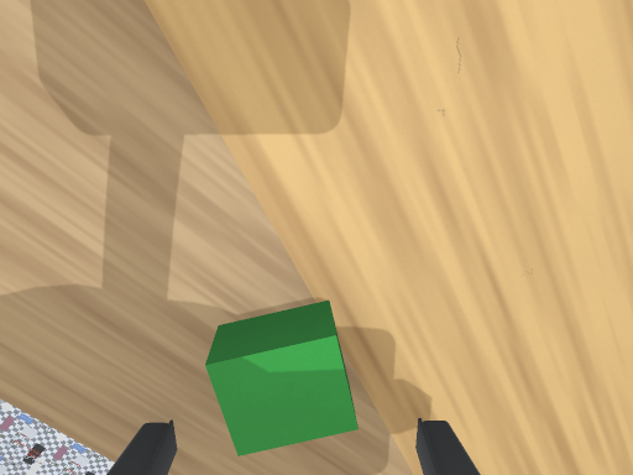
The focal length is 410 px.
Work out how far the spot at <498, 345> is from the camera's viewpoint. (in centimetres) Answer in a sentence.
Its depth is about 10.9 cm.
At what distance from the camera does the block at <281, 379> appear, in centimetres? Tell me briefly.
Roughly 8.9 cm.
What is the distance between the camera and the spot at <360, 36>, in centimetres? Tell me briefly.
Approximately 8.5 cm.
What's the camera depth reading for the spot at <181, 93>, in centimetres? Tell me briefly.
Close to 8.7 cm.
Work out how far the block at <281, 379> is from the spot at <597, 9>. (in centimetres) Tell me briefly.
About 10.2 cm apart.
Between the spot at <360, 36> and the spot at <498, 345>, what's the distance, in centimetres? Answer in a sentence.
That's roughly 8.4 cm.
